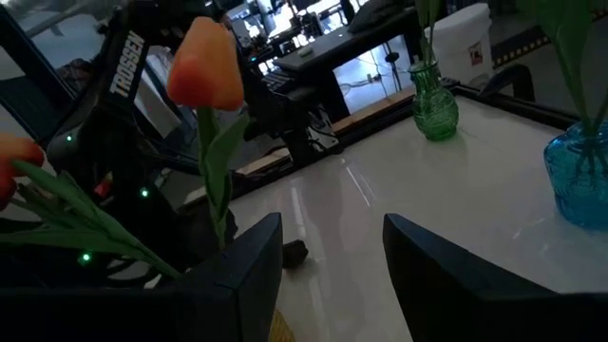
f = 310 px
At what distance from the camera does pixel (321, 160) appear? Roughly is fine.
~695 mm.

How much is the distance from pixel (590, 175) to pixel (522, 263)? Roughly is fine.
~100 mm.

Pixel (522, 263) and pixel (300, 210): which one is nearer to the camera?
Pixel (522, 263).

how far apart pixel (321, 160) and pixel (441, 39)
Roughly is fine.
~2117 mm.

